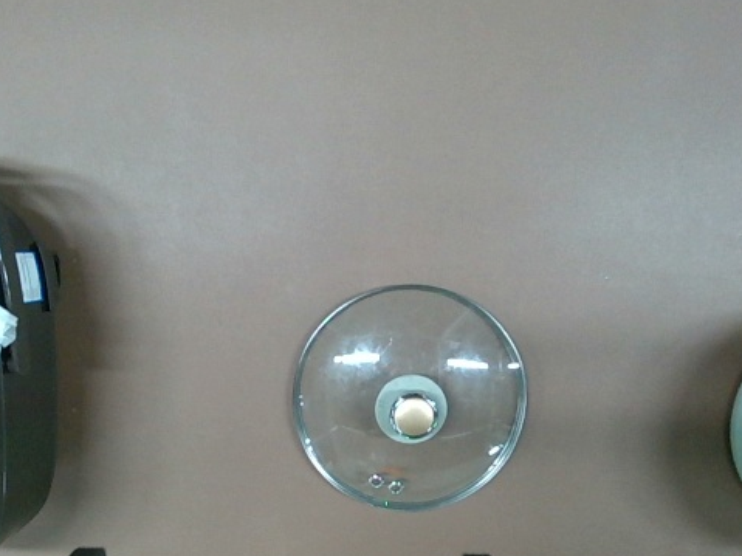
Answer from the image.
Measured side to side, is the lid at pixel (408, 384) larger than 30 cm? True or false? Answer: False
Give me the depth of the lid at pixel (408, 384). Tell me briefly. Answer: In this image, the depth of the lid at pixel (408, 384) is roughly 59.0 cm.
